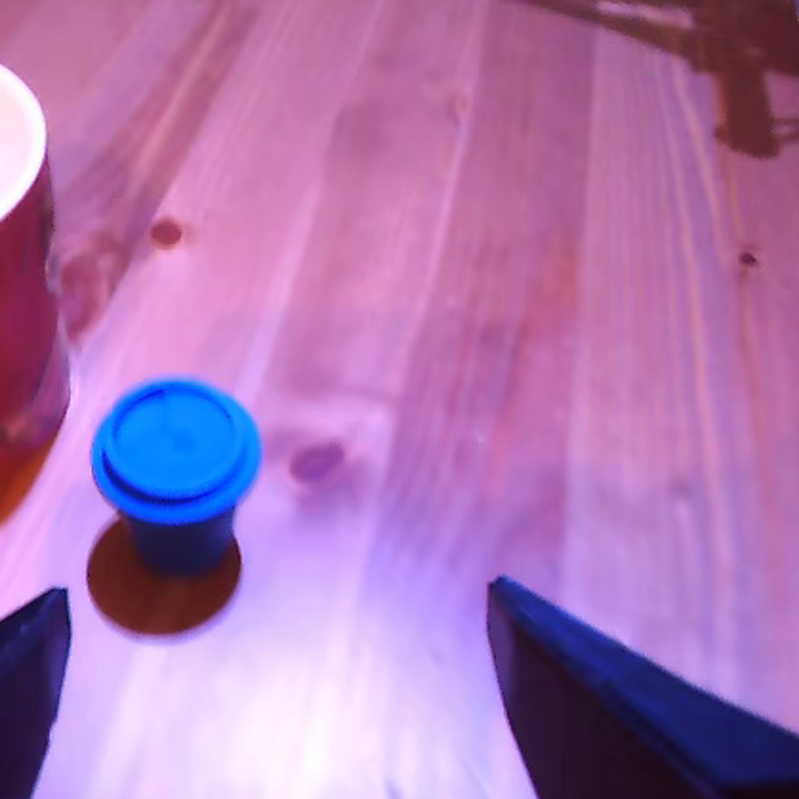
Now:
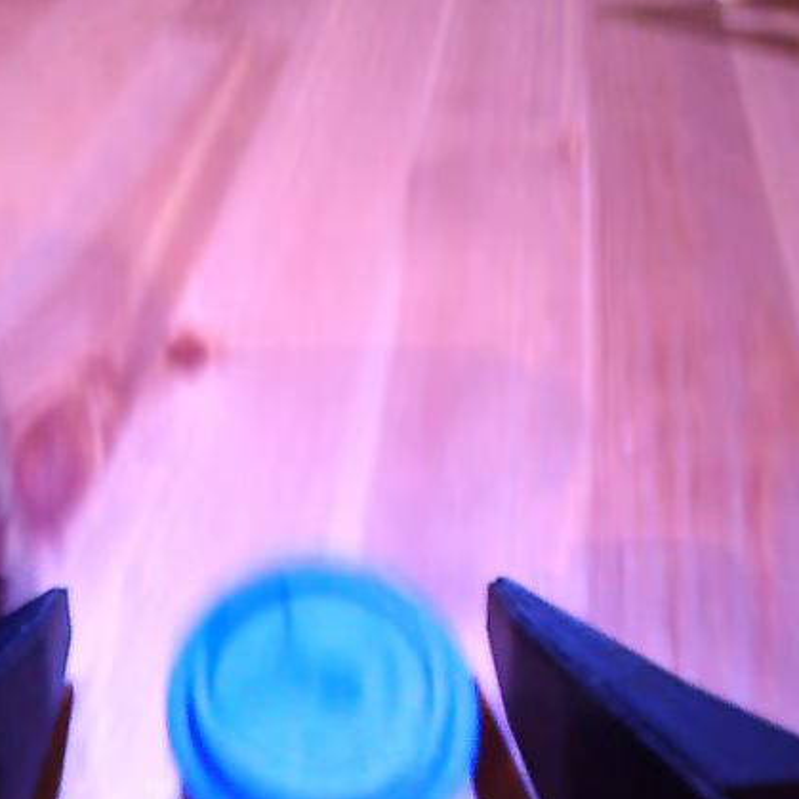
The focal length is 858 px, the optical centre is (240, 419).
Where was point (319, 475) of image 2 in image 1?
[248, 313]
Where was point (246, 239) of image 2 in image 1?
[213, 158]
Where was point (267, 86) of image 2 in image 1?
[238, 42]
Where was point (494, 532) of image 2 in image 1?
[355, 351]
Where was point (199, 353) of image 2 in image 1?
[174, 234]
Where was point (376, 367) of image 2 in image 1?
[294, 249]
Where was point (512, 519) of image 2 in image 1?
[367, 344]
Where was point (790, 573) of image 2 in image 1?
[532, 380]
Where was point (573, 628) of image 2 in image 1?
on the gripper
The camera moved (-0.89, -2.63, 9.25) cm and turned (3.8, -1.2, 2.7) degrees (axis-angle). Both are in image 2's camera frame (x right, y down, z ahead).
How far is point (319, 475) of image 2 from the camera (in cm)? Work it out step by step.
In image 1: (248, 313)
Lens distortion: small
With the camera's turn undone = (248, 313) rotated by (-3.8, 1.2, -2.7) degrees = (262, 370)
Disparity in y = 370 - 475 = -105 px
Pixels from centre = 370 - 419 = -49 px
Depth = (focal length · move down - pixels from centre · move ahead) / disparity = (858 · (-2.63) - (-49) · 9.25) / (-105) = (-2256.54 - (-453.25)) / (-105) = -1803.29 / (-105) = 17.2 cm
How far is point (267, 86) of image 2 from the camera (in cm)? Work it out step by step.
In image 1: (238, 42)
Lens distortion: small
With the camera's turn undone = (238, 42) rotated by (-3.8, 1.2, -2.7) degrees = (240, 108)
Disparity in x = 240 - 267 = -27 px
Pixels from centre = 240 - 240 = 0 px
Depth = (focal length · move right - pixels from centre · move ahead) / disparity = (858 · (-0.89) - 0 · 9.25) / (-27) = (-763.62 - 0) / (-27) = -763.62 / (-27) = 28.3 cm
